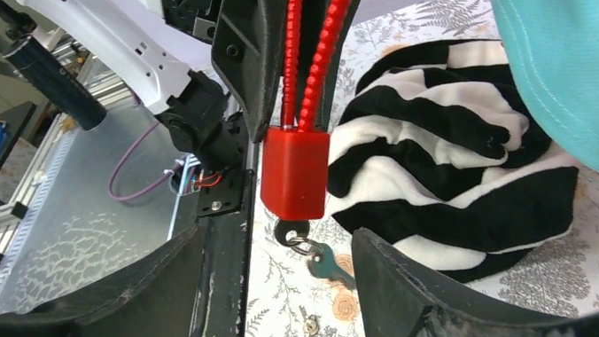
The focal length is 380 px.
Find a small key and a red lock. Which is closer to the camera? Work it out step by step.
Small key: pixel (310, 327), depth: about 39.5 cm
Red lock: pixel (295, 150), depth: about 12.9 cm
Compare the depths: 12.9 < 39.5
Closer: red lock
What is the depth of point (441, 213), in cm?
32.7
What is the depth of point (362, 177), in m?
0.401
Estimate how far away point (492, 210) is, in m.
0.308
